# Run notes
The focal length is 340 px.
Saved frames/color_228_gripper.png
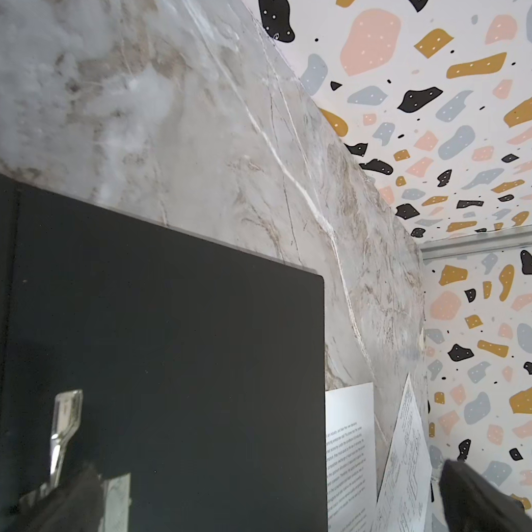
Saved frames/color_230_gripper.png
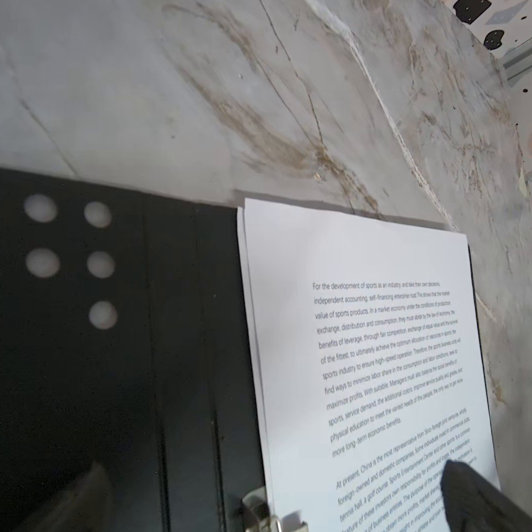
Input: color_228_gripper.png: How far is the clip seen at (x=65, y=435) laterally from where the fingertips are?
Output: left 7.7 cm
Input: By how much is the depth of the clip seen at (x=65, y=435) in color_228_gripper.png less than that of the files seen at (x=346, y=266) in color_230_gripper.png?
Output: 5.4 cm
